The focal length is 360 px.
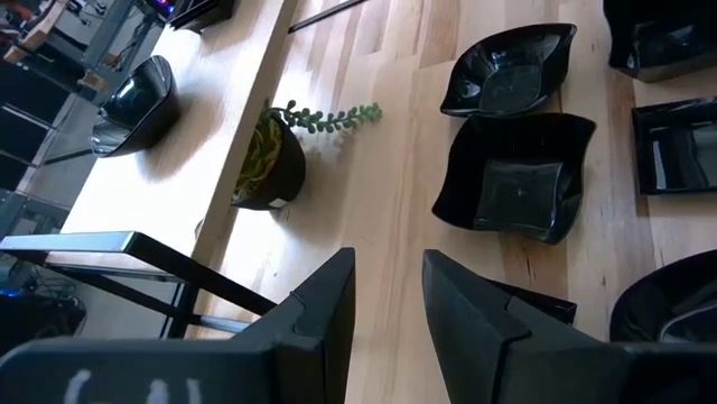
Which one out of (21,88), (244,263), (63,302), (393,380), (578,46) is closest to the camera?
(393,380)

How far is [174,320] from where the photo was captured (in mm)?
390

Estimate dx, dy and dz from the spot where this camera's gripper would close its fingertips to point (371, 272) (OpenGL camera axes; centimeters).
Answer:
(-0.1, -3.7, -19.5)

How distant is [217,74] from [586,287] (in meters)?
0.293

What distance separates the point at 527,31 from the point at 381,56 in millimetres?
171

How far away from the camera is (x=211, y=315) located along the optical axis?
385 millimetres

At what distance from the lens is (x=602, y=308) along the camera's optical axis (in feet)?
0.695

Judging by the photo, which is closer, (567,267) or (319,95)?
(567,267)

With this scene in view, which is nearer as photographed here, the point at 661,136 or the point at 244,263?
the point at 661,136

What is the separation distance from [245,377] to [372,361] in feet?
0.849

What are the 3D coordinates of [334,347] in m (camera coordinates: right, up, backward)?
(-0.005, -0.027, -0.068)

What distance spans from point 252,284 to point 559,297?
277 mm

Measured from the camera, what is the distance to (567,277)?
0.228 meters

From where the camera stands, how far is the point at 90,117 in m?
3.578

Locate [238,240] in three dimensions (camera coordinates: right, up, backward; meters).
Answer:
(-0.139, -0.040, -0.411)

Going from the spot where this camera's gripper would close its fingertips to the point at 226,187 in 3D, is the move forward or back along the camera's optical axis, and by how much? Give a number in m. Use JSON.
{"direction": "forward", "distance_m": 0.106}

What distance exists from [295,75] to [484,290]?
49.2 cm

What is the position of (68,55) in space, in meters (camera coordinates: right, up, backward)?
(-2.688, 1.375, -3.301)

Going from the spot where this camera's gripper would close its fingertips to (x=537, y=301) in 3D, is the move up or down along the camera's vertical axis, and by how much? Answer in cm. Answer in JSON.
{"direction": "down", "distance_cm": 4.1}

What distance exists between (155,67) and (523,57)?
11.73 inches

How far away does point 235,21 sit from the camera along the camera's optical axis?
0.299m

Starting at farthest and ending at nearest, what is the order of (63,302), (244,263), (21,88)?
1. (21,88)
2. (63,302)
3. (244,263)

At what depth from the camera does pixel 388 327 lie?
0.910 feet

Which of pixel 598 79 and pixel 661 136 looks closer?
pixel 661 136

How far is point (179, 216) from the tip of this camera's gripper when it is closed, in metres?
0.160

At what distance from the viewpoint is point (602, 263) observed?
0.726 ft

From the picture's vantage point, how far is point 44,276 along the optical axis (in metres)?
2.452
